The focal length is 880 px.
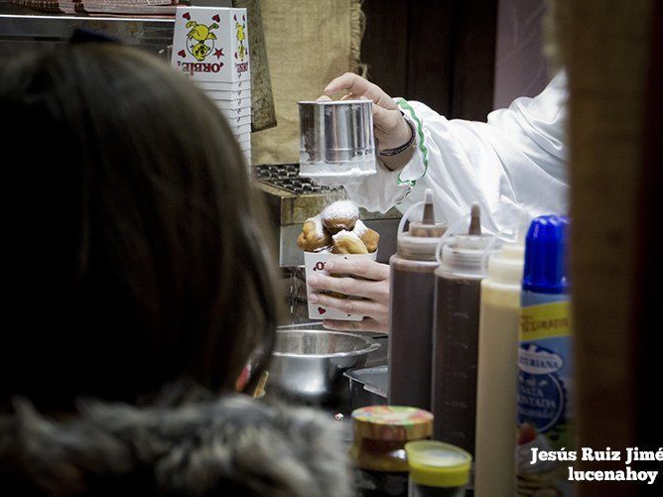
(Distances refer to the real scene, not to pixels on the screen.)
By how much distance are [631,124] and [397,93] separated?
3.80 meters

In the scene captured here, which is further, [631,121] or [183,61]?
[183,61]

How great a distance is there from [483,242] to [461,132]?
1.67 metres

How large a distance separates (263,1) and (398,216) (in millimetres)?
929

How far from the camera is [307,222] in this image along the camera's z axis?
7.54 feet

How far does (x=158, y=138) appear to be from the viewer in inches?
29.5

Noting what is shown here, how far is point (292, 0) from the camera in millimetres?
3257

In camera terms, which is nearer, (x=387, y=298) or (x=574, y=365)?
(x=574, y=365)

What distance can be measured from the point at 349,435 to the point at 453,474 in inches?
17.8

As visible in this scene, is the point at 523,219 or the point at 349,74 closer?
the point at 523,219

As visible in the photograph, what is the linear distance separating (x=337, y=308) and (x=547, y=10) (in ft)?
4.65

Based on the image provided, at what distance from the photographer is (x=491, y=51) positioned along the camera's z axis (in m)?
4.41

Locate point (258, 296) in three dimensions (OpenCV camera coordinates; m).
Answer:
(-0.07, 0.04, 0.82)

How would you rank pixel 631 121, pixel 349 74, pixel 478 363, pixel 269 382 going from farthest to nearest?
pixel 349 74, pixel 269 382, pixel 478 363, pixel 631 121

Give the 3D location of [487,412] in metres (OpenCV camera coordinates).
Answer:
(0.19, 0.20, 1.08)

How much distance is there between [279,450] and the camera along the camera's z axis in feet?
2.31

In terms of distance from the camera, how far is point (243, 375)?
1.18 metres

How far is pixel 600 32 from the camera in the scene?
1.94ft

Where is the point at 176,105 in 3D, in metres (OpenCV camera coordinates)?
(-0.13, -0.12, 0.76)

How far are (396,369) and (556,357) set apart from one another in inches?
11.6

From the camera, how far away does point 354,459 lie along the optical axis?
1.05 meters

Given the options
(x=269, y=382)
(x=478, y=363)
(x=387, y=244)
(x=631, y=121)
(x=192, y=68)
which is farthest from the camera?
(x=387, y=244)

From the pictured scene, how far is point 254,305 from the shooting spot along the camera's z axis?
2.67ft
